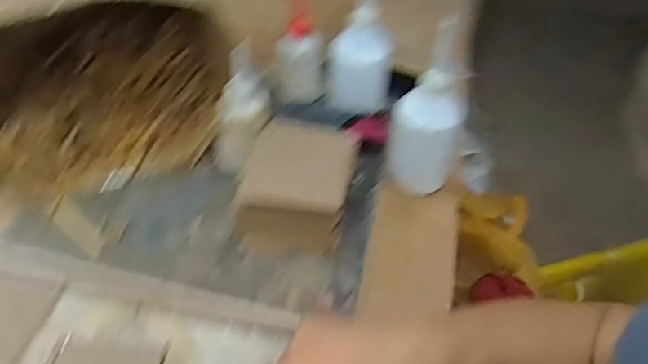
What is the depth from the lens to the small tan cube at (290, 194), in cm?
57.3
